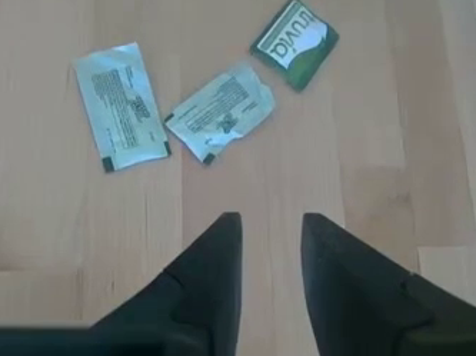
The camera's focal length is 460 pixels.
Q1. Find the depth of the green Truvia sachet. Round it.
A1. around 28 cm

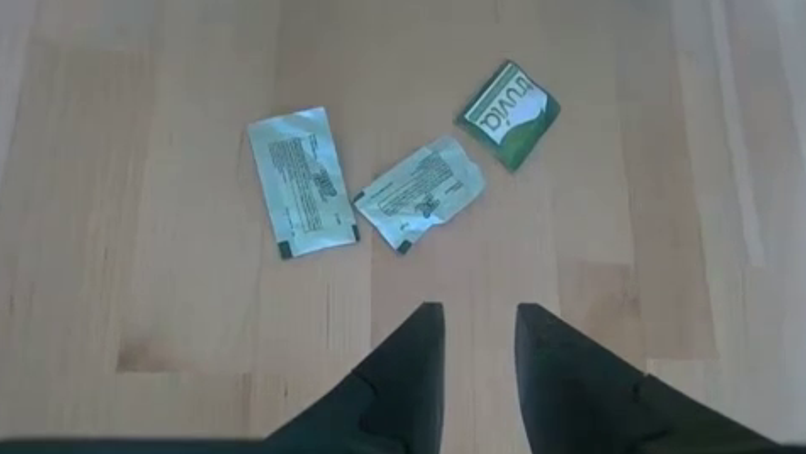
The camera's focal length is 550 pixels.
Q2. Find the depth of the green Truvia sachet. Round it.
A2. around 28 cm

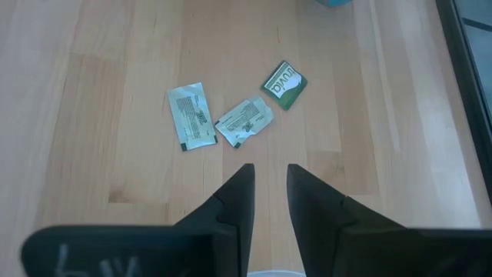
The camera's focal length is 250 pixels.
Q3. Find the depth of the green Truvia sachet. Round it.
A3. around 28 cm

